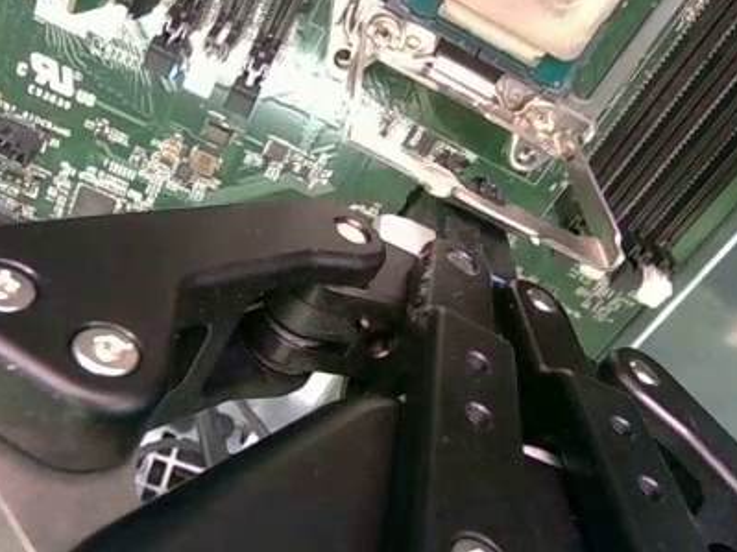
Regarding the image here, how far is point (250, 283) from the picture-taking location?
0.096 meters

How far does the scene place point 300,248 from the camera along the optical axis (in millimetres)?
105

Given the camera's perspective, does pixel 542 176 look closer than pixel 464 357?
No

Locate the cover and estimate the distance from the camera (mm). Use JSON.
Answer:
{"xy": [379, 41], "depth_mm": 176}

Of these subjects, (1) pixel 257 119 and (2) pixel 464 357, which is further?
(1) pixel 257 119

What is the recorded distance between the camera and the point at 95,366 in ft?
0.225

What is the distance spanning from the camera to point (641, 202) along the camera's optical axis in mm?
204

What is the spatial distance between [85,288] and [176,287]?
0.011 meters

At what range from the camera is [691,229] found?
209mm

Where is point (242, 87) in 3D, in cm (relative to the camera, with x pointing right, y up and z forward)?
(-3.2, 4.8, 18.7)

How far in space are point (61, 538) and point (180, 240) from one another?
39mm

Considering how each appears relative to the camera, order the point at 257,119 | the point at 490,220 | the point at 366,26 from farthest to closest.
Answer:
the point at 257,119 > the point at 366,26 > the point at 490,220

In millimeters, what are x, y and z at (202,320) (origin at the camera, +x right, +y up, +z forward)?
(-21, -6, 94)

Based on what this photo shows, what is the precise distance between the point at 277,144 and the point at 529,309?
0.323ft

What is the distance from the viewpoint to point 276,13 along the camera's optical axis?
17.8 centimetres

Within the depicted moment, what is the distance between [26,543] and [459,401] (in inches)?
1.76

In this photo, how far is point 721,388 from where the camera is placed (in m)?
0.188

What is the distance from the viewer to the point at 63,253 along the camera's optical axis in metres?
0.080
